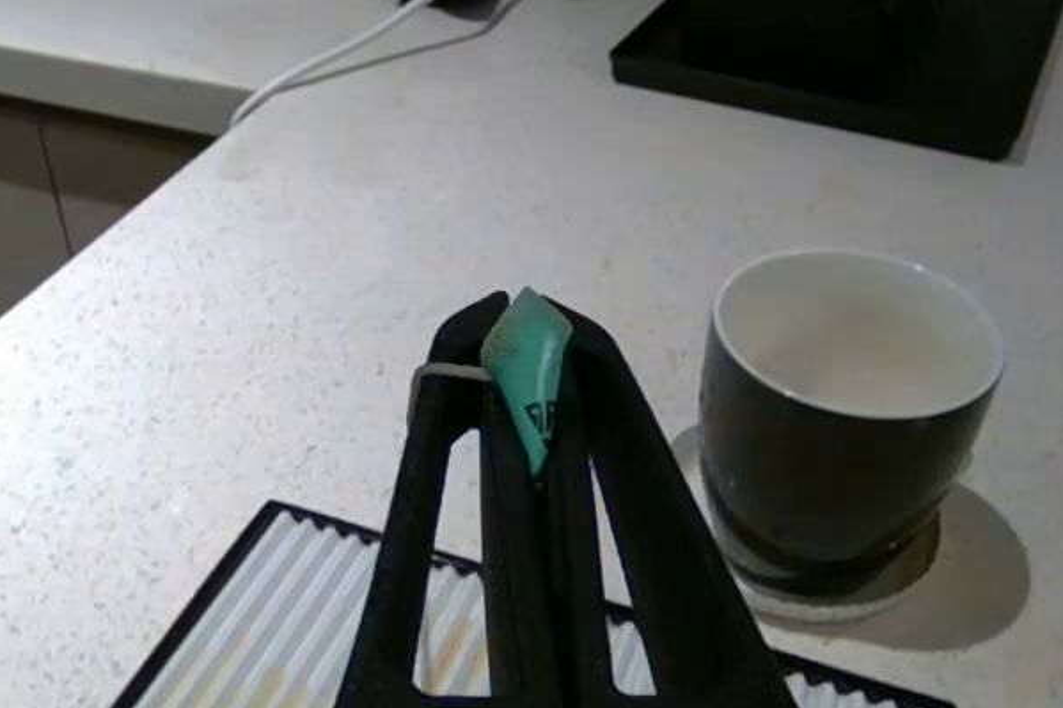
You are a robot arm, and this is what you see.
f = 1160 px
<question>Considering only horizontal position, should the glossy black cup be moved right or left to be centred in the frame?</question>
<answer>Left.</answer>
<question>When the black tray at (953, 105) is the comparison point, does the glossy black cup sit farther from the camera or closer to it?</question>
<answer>Closer.</answer>
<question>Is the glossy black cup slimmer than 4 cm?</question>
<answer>No.</answer>
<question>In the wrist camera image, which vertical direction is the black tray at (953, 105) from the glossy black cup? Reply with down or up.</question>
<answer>Up.</answer>
